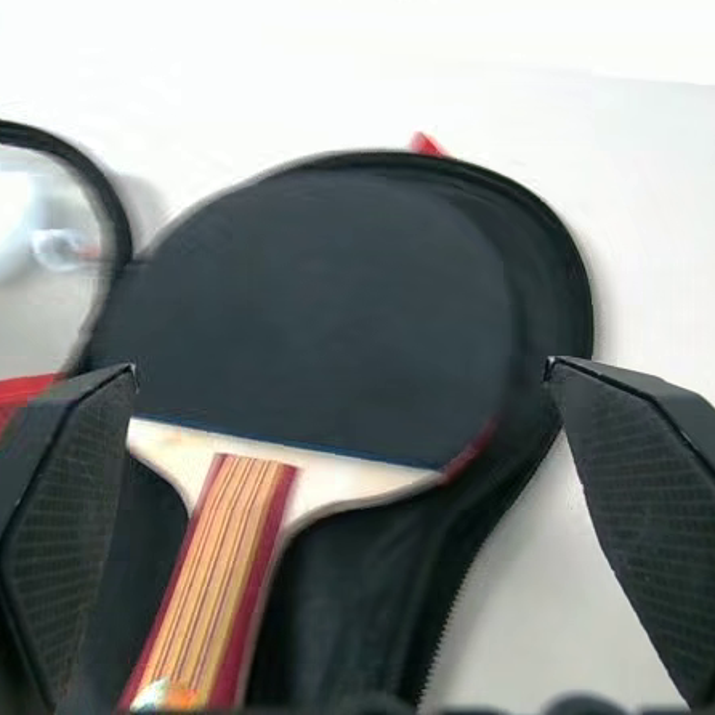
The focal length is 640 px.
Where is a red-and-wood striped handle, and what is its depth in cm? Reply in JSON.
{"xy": [193, 666], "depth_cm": 15.9}
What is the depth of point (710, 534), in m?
0.07
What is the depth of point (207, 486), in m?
0.20
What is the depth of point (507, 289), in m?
0.24
